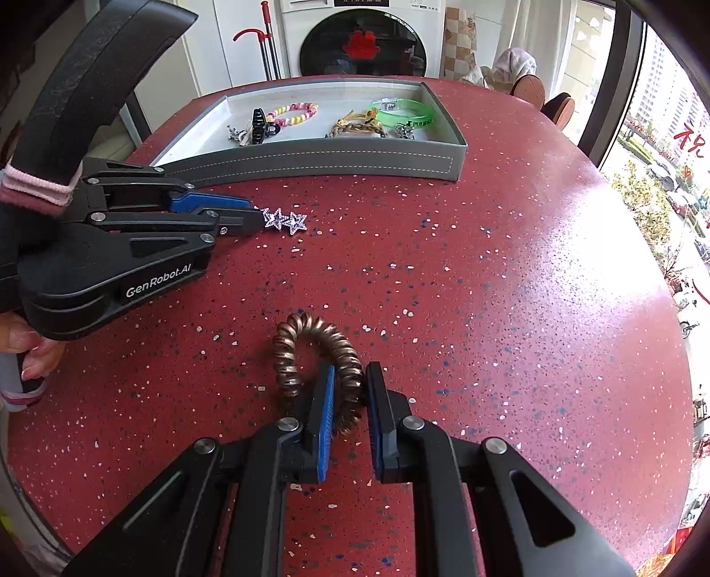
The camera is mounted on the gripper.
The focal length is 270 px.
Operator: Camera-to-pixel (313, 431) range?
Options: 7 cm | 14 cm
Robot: 7 cm
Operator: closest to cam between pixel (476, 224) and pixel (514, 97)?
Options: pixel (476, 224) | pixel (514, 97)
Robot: pixel (476, 224)
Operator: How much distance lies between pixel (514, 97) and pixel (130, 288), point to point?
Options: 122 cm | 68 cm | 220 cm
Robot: 68 cm
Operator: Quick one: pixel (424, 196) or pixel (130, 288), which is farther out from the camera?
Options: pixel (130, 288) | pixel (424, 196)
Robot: pixel (424, 196)
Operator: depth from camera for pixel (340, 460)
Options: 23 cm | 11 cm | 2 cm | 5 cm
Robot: 11 cm
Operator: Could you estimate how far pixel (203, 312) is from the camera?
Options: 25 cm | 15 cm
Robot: 15 cm
